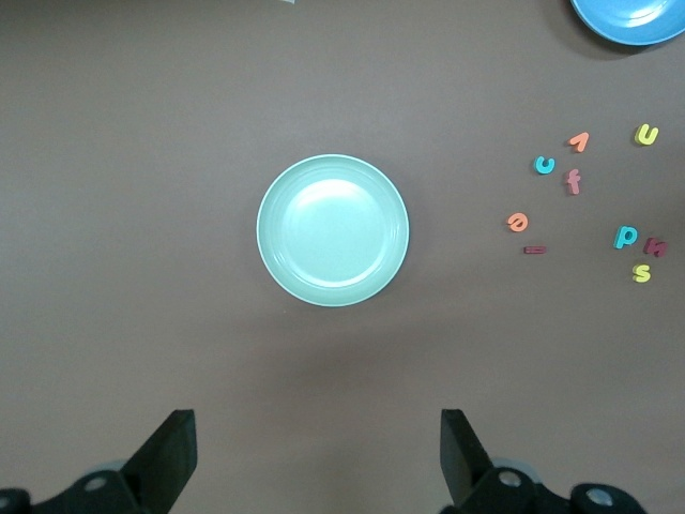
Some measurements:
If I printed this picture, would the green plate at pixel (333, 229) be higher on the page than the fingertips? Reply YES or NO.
YES
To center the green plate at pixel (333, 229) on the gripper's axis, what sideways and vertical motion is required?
0.3 in left, 2.8 in up
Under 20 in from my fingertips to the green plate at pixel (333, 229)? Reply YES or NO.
YES
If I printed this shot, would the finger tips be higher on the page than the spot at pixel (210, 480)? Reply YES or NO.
YES
